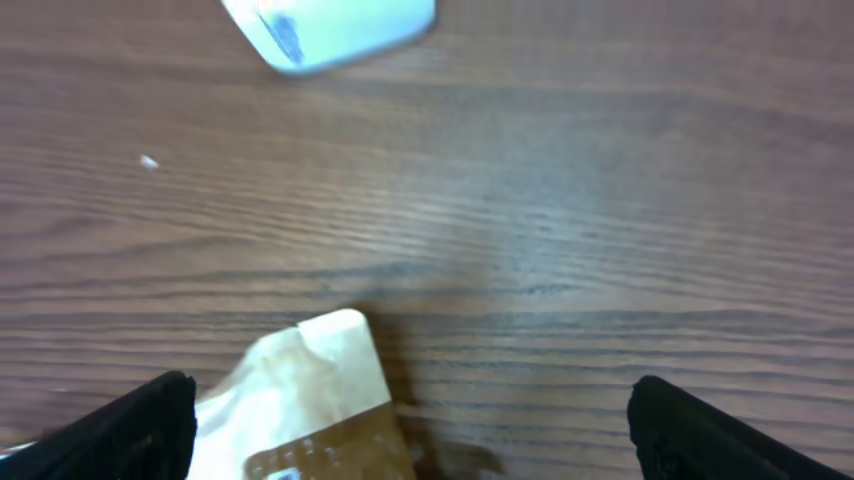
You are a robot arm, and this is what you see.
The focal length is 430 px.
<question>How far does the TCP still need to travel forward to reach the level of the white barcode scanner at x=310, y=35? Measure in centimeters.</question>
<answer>15.4</answer>
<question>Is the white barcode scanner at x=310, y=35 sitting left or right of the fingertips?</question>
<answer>left</answer>
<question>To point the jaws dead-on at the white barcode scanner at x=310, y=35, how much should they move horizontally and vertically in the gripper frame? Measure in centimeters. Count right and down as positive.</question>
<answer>-5.5, -7.4</answer>
